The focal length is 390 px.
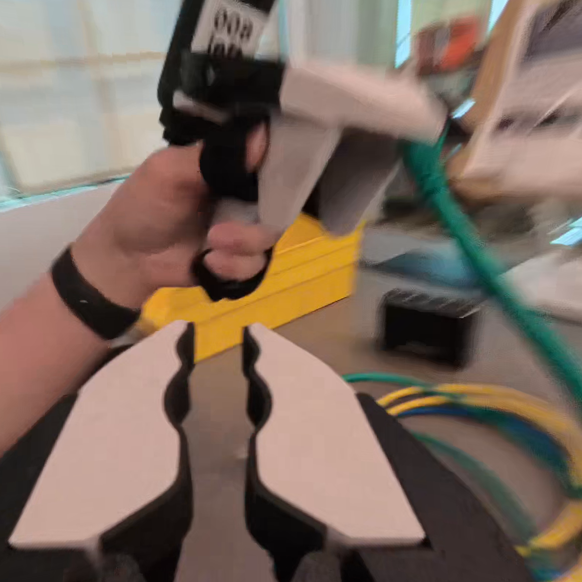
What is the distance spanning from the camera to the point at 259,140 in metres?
0.17

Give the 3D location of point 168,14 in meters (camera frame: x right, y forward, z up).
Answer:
(-0.859, 2.837, 1.807)

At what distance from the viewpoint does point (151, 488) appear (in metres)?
0.06

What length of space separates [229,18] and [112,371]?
0.21m

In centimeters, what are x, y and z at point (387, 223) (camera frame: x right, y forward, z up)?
(80.6, 386.1, 54.6)

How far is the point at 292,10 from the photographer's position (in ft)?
11.09

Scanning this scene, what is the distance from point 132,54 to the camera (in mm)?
2721

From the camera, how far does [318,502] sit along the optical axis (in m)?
0.07

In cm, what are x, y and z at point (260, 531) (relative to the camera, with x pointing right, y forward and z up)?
(-0.6, 7.0, -4.7)

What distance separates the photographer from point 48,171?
8.124ft

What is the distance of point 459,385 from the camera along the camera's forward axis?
34.8 centimetres

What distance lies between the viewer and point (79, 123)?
8.395ft

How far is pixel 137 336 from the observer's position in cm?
51.7
